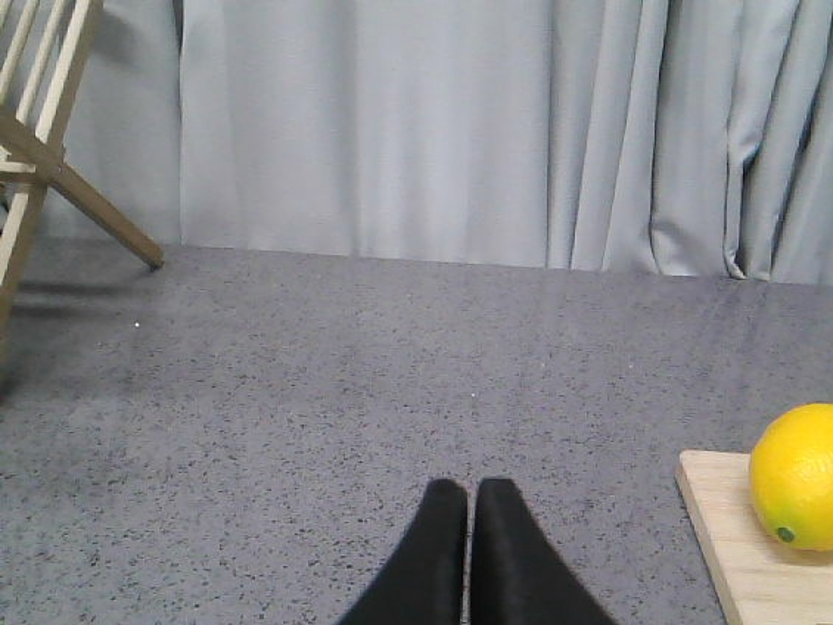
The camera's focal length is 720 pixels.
| the lemon lateral side vs the fingertips | Right |
| forward TCP travel left to the lemon | 21.1 cm |
